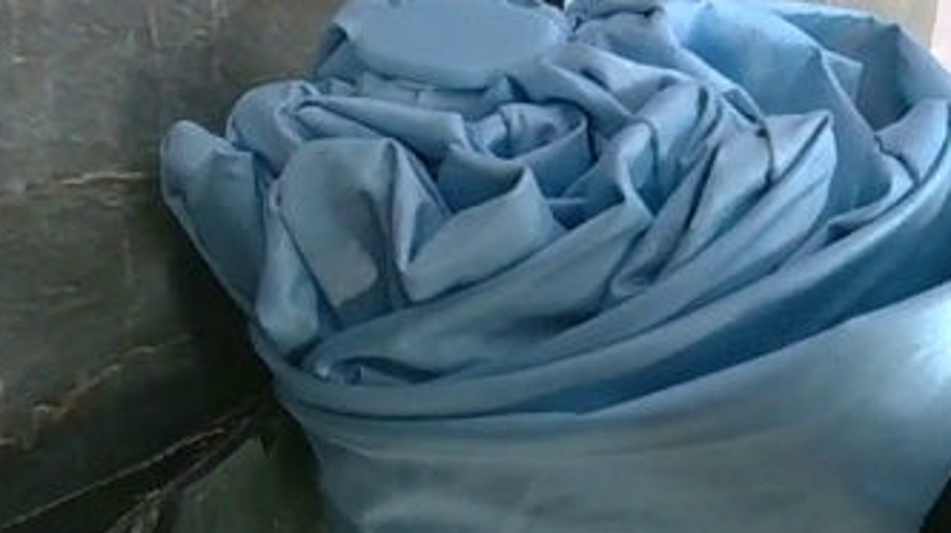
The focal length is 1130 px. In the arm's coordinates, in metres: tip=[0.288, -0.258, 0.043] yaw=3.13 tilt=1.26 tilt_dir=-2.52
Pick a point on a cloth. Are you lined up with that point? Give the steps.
Cloth: at (628, 287)
Where the gripper would land if lowered straight down: (357, 367)
Error right in the image: about -0.040 m (measured parallel to the ground, though from here the point appears right of the landing spot)
Error up in the image: about 0.030 m
Image right, in the arm's axes = (cos(yaw), sin(yaw)) = (cos(3.13), sin(3.13)) = (-1.000, 0.012)
Image up, in the arm's axes = (-sin(yaw), cos(yaw)) = (-0.012, -1.000)
Move = error right * image right + error up * image up = -0.040 * (-1.000, 0.012) + 0.030 * (-0.012, -1.000) = (0.040, -0.030) m
Target = tip + move = (0.288, -0.258) + (0.040, -0.030) = (0.328, -0.288) m
Distance to move = sqrt(0.040^2 + (-0.030)^2) = 0.050 m
Lined up (within 0.02 m)? 0.050 >= 0.02, so no
